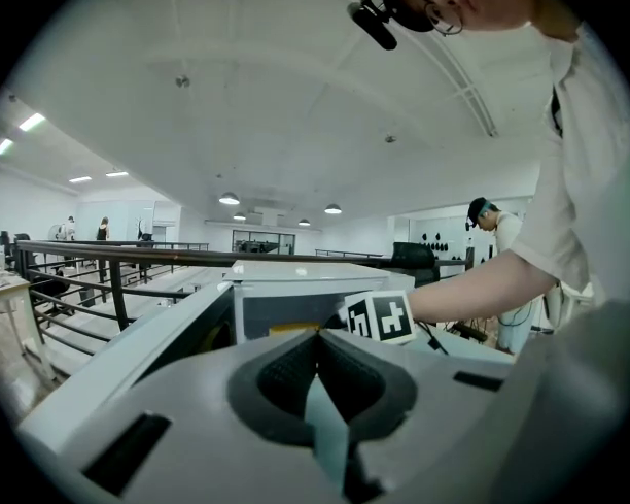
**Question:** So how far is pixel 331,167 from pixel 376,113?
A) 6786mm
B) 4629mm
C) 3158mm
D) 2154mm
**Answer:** D

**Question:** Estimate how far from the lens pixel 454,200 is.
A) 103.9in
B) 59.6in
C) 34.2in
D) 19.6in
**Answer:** A

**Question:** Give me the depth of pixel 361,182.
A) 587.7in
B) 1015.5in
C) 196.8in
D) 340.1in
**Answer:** C

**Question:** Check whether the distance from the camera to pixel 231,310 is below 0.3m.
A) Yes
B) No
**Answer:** A

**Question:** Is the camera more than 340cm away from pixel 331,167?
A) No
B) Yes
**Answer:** B

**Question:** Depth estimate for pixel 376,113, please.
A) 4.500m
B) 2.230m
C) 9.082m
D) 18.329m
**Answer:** B

